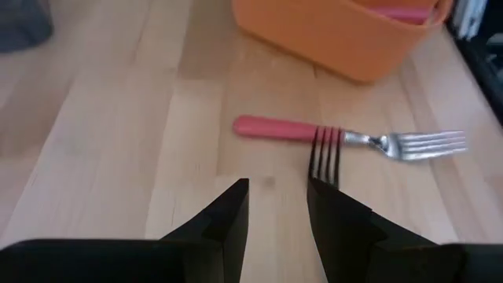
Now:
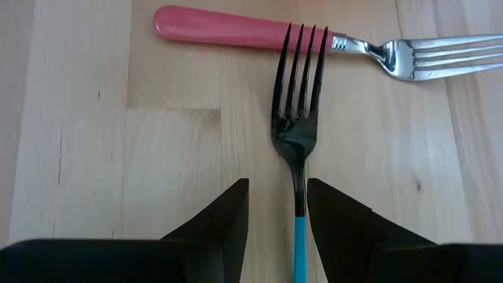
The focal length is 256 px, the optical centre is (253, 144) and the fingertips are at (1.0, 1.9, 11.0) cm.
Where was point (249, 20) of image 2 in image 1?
[293, 123]
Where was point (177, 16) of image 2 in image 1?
[248, 121]
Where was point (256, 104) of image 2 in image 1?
[297, 175]
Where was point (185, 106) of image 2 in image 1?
[252, 175]
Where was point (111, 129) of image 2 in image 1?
[206, 189]
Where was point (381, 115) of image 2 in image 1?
[385, 184]
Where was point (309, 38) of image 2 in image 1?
[329, 133]
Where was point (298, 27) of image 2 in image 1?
[322, 127]
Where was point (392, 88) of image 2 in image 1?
[391, 166]
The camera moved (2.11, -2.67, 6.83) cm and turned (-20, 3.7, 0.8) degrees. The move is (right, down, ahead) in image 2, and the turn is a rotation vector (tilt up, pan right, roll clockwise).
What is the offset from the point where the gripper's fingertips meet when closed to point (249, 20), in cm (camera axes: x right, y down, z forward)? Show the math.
Same point in image 1: (293, 123)
Lens distortion: small
Corrected for the turn = (293, 123) rotated by (20, -3.7, -0.8) degrees = (278, 26)
Disparity in x = 278 - 249 = 29 px
Pixels from centre = 278 - 253 = 25 px
Depth = (focal length × move right - pixels from centre × move ahead) / disparity = (256 × 2.11 - 25 × 6.83) / 29 = (540.16 - 170.75) / 29 = 369.41 / 29 = 12.7 cm
Right of the camera = (x - centre x) × depth / focal length = (249 - 253) × 12.7 / 256 = -0.2 cm
Down from the camera = (y - centre y) × depth / focal length = (20 - 144) × 12.7 / 256 = -6.2 cm
From the fingertips = (right, down, depth) - fingertips = (-0.2, -6.2, 12.7) - (1.0, 1.9, 11.0) = (-1.2, -8.1, 1.7) cm
If I closed now, would that point be between the fingertips? no
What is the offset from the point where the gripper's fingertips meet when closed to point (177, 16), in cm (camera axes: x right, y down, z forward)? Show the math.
Same point in image 1: (248, 121)
Lens distortion: small
Corrected for the turn = (248, 121) rotated by (20, -3.7, -0.8) degrees = (229, 24)
Disparity in x = 229 - 177 = 52 px
Pixels from centre = 229 - 253 = -24 px
Depth = (focal length × move right - pixels from centre × move ahead) / disparity = (256 × 2.11 - (-24) × 6.83) / 52 = (540.16 - (-163.92)) / 52 = 704.08 / 52 = 13.5 cm
Right of the camera = (x - centre x) × depth / focal length = (177 - 253) × 13.5 / 256 = -4.0 cm
Down from the camera = (y - centre y) × depth / focal length = (16 - 144) × 13.5 / 256 = -6.8 cm
From the fingertips = (right, down, depth) - fingertips = (-4.0, -6.8, 13.5) - (1.0, 1.9, 11.0) = (-5.0, -8.7, 2.5) cm
If I closed now, would that point be between the fingertips? no
